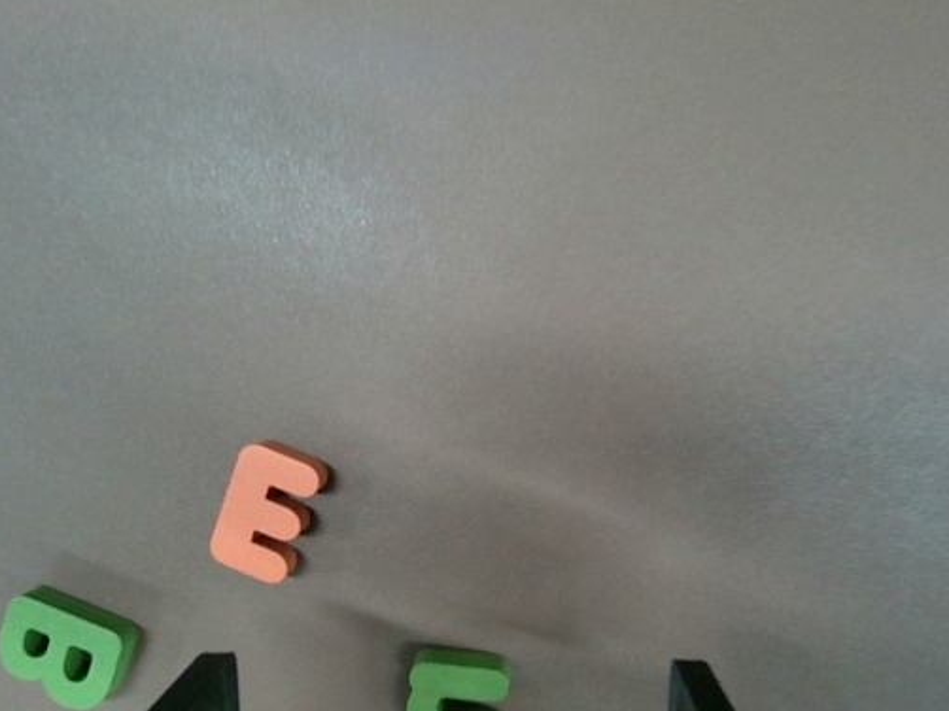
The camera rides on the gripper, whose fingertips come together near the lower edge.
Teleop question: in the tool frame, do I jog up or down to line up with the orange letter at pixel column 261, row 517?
Move up.
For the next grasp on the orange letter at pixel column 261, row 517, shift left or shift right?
Left, that's it.
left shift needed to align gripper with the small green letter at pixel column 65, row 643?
yes
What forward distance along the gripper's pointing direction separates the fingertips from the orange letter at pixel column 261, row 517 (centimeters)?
1.8cm forward.
